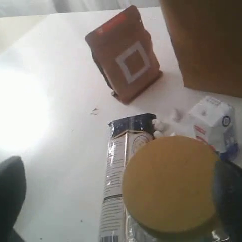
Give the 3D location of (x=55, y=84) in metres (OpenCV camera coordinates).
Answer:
(-0.195, -0.108, 0.739)

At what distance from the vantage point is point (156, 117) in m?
0.488

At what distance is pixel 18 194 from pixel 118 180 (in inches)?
11.70

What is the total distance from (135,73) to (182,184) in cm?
34.6

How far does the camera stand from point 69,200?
0.444 m

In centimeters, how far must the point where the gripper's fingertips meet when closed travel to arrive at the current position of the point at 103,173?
34.0

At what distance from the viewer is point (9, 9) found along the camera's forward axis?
1778mm

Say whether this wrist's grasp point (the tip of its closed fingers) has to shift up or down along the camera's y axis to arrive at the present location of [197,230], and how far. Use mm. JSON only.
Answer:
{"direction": "down", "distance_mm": 54}

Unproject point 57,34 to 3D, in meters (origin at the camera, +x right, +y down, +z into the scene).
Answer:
(-0.261, -0.357, 1.015)

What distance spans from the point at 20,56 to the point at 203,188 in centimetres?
98.5

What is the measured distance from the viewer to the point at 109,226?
0.360 metres

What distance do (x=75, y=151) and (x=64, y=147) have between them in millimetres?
33

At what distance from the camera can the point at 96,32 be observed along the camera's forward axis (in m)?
0.455

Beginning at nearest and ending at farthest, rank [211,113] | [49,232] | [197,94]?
1. [211,113]
2. [49,232]
3. [197,94]

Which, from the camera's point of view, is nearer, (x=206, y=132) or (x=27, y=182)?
(x=206, y=132)

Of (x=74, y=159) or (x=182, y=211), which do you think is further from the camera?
(x=74, y=159)

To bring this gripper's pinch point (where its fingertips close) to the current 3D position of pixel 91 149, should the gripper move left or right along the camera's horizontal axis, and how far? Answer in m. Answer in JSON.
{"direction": "left", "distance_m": 0.058}

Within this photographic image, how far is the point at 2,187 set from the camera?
9.8cm

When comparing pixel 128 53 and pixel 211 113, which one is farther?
pixel 128 53

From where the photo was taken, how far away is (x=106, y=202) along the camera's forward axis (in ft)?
1.267

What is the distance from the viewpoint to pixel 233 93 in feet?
1.475

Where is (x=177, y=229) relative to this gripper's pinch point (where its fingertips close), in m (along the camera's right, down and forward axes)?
(0.044, 0.054, 0.070)

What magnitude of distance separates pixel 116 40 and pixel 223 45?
196 mm

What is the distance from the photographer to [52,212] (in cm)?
44.2

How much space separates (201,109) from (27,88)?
62.3 cm

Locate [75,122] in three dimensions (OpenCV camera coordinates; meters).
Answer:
(-0.106, 0.004, 0.583)

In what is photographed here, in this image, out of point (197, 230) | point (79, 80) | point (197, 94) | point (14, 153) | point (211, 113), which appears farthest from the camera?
point (79, 80)
